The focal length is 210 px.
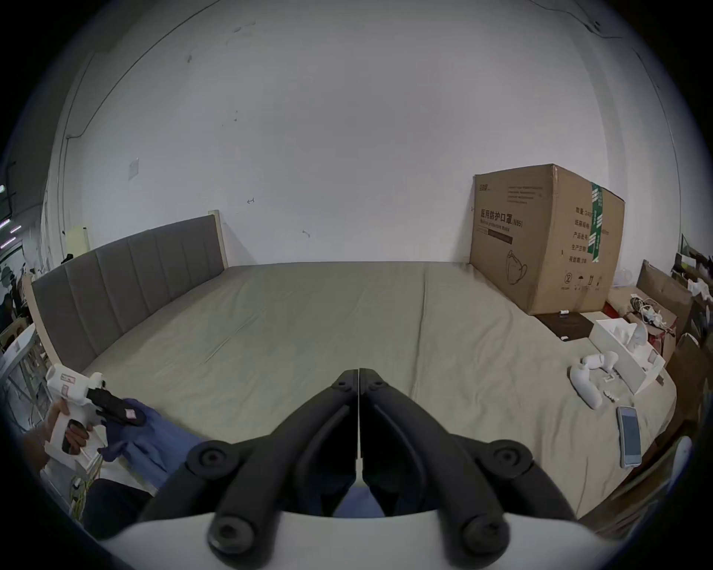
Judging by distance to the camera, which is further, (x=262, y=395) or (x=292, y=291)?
(x=292, y=291)

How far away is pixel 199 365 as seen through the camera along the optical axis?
1.312ft

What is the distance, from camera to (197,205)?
1.112 metres

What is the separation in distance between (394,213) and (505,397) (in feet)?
3.176

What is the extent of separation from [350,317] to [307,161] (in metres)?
0.877

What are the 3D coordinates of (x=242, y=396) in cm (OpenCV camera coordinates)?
(-22.1, 21.7, 33.5)

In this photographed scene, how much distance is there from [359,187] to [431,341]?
0.858 m

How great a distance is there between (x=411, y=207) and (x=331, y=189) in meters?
0.435

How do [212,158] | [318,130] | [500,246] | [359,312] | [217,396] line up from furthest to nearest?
[212,158]
[318,130]
[500,246]
[359,312]
[217,396]

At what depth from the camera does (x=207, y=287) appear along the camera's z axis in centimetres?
88.4

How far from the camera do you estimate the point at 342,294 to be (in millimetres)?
757

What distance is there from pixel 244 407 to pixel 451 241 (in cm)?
116.7

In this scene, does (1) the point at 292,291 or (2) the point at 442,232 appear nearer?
(1) the point at 292,291

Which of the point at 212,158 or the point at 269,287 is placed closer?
the point at 269,287

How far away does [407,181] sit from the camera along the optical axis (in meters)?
0.987

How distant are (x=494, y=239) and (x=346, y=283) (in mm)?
695

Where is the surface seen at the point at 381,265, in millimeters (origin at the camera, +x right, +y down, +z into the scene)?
(130, -99, 1061)

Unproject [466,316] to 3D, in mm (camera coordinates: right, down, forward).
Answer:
(333, 95, 578)

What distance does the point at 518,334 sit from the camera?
470 millimetres

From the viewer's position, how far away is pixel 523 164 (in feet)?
2.753

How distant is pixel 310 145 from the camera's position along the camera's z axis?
0.948 meters

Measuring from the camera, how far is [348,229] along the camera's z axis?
1.115 m

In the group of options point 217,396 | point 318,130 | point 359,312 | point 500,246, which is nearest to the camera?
point 217,396
